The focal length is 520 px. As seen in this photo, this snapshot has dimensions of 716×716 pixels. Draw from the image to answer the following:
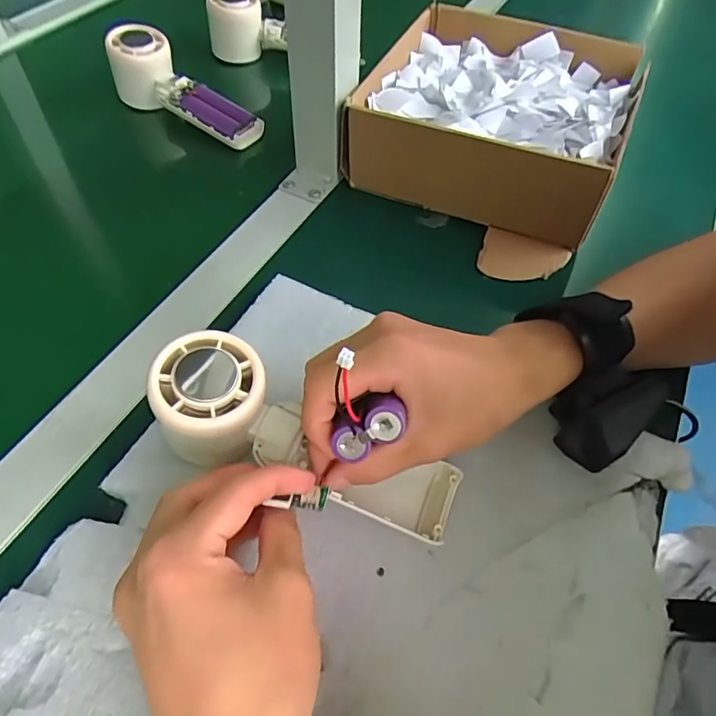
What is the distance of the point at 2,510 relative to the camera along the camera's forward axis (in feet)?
0.907

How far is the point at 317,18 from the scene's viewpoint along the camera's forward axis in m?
0.349

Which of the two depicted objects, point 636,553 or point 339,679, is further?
point 636,553

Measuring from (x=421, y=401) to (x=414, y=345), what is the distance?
2.6 centimetres

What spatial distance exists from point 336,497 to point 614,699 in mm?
149

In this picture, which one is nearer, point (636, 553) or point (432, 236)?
point (636, 553)

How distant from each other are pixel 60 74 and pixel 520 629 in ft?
2.328

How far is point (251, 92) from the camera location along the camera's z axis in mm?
608

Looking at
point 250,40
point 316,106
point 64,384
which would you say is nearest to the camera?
point 316,106

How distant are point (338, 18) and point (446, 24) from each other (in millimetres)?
216

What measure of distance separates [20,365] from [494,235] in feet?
1.845

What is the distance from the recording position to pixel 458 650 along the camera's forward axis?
238 mm

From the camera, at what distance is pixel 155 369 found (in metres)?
0.252

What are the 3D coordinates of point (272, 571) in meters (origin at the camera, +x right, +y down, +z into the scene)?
(-0.032, 0.081, 0.198)

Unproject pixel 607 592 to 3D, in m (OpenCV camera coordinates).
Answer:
(0.121, 0.114, 0.252)

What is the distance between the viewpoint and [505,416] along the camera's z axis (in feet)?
0.826

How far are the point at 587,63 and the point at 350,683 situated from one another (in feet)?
1.706

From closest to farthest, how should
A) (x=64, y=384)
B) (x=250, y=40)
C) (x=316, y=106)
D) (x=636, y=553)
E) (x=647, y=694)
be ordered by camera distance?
(x=647, y=694) < (x=636, y=553) < (x=316, y=106) < (x=250, y=40) < (x=64, y=384)

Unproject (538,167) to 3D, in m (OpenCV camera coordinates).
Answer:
(0.127, -0.134, 0.363)

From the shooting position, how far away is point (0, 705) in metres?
0.220

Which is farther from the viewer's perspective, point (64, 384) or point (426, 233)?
point (64, 384)

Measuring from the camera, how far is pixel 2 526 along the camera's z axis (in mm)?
273

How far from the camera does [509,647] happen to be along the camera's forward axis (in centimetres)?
23.8
